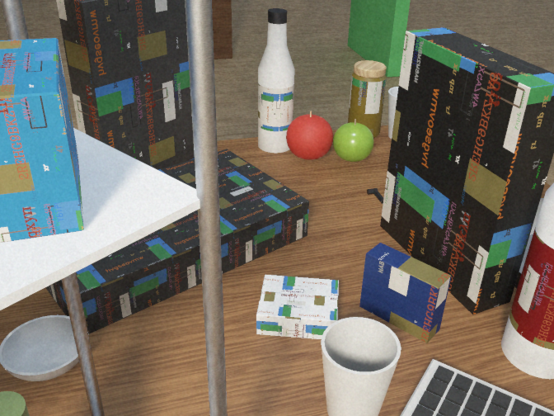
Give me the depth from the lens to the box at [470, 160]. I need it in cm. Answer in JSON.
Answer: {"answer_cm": 61.8}
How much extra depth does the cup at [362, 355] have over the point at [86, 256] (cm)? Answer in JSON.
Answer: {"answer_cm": 30.1}
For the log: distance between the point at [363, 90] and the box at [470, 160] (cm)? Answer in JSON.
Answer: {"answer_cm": 42.8}
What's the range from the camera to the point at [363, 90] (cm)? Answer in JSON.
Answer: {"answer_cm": 101.4}
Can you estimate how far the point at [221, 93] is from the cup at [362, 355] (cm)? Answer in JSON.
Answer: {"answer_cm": 249.8}
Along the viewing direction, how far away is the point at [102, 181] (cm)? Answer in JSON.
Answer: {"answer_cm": 30.4}
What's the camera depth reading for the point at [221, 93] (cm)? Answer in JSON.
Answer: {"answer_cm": 292.2}
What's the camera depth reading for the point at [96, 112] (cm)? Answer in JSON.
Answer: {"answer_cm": 79.8}
